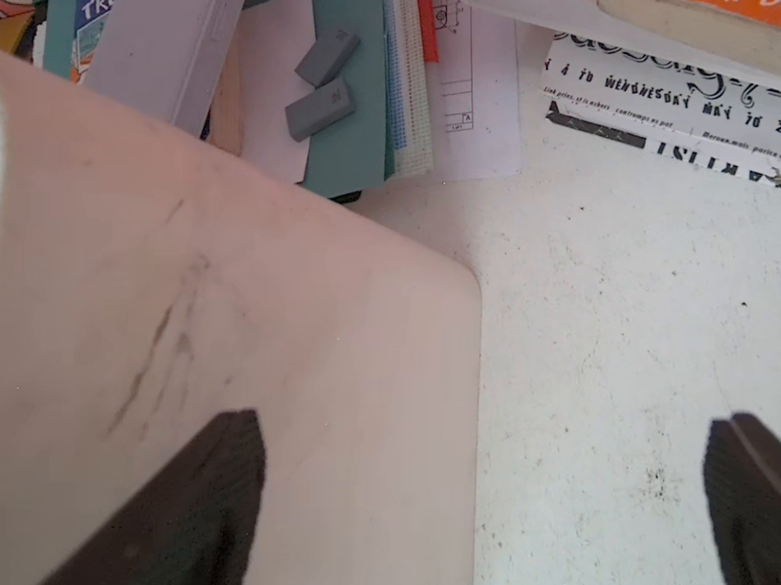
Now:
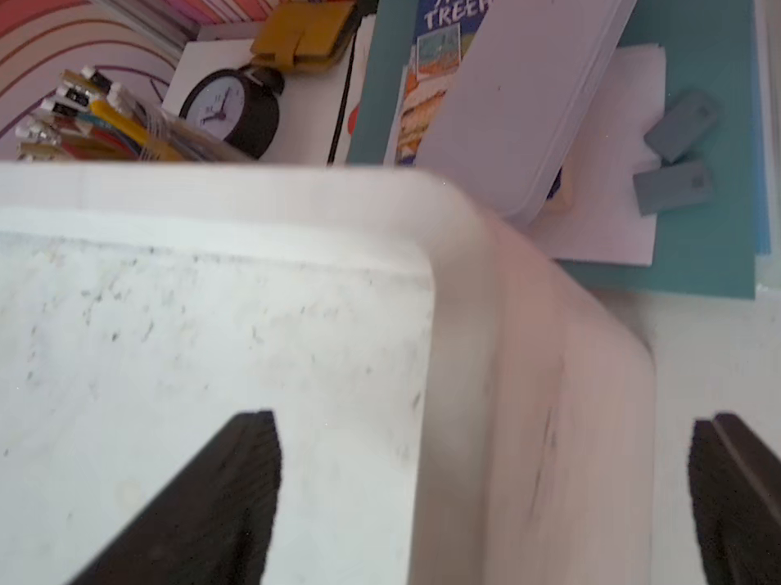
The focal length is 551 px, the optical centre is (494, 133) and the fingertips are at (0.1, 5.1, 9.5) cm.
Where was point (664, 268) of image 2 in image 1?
[315, 180]
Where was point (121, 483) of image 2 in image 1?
out of view
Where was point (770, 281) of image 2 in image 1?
[406, 168]
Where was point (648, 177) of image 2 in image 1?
[297, 105]
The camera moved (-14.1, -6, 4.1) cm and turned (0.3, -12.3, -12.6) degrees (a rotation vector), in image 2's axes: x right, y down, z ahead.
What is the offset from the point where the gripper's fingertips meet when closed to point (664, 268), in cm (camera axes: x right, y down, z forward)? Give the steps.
Match in image 1: (315, 180)
Lens distortion: small
With the camera's turn undone = (315, 180) rotated by (-0.3, 12.3, 12.6) degrees = (432, 155)
Shift in x = 432 - 664 = -232 px
Pixels from centre = 432 - 494 = -62 px
Depth = (focal length · move right - pixels from centre · move ahead) / shift = (551 · (-14.1) - (-62) · 4.1) / (-232) = (-7769.1 - (-254.2)) / (-232) = -7514.9 / (-232) = 32.4 cm
Right of the camera ≈ 10.0 cm
Down from the camera ≈ 7.4 cm
Offset = (right, down, depth) - fingertips = (10.0, 7.4, 32.4) - (0.1, 5.1, 9.5) = (9.9, 2.3, 22.9) cm
Between the fingers? no
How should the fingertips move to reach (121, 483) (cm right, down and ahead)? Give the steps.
Match in image 1: out of view, so can't triangulate
Depth by eye ≈ 16.9 cm
Right of the camera ≈ -11.4 cm
Down from the camera ≈ 10.1 cm
Offset = (right, down, depth) - fingertips = (-11.4, 10.1, 16.9) - (0.1, 5.1, 9.5) = (-11.5, 5.0, 7.4) cm
Between the fingers? no
